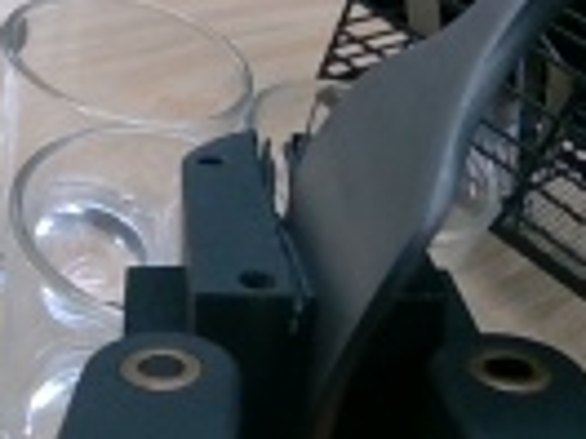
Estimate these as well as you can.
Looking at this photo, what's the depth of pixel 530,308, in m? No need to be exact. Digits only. 0.39
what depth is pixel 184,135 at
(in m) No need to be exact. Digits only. 0.25
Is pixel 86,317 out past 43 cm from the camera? no
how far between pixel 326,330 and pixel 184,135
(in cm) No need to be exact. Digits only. 17
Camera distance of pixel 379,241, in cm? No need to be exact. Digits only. 8
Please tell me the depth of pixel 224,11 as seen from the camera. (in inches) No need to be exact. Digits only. 20
